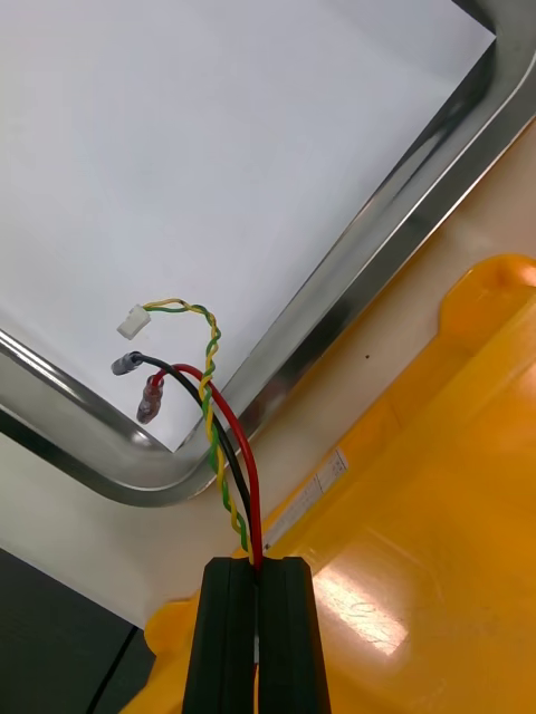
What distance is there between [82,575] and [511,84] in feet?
1.01

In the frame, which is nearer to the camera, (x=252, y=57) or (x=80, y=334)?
(x=252, y=57)

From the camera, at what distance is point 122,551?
0.813 ft

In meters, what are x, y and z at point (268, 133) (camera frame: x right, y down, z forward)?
(0.004, -0.089, 0.174)

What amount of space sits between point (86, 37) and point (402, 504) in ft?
0.82

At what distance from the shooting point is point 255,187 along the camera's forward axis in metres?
0.18

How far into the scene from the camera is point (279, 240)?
0.19 meters

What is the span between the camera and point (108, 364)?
0.21 m

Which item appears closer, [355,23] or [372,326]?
[355,23]

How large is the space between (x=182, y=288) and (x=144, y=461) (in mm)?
83

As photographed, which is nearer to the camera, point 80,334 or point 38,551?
point 80,334

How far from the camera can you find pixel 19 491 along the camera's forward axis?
23.6 centimetres

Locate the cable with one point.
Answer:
[243,491]

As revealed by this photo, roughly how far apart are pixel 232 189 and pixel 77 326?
0.09m

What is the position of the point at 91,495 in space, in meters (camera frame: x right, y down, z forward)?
(-0.090, 0.075, 0.236)

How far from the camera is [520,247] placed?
0.618ft

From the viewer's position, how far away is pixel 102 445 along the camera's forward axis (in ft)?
0.67

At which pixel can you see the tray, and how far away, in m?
(370,279), 0.163 m

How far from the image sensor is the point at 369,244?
16.7 centimetres
